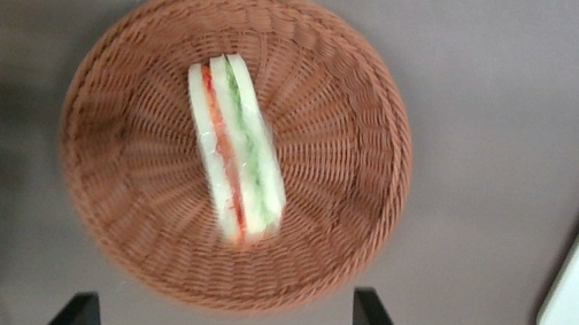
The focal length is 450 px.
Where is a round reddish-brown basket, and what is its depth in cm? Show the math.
Location: (325, 89)
Edges: (62, 148), (410, 148)
Apparent span = 410 - 62 = 348 px
True span ≈ 28.9 cm
Distance from the camera = focal length · true span / apparent span = 450 · 28.9 / 348 = 37.4 cm
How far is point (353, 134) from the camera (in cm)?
41.0
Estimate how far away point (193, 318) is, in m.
0.48
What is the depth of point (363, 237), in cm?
39.6
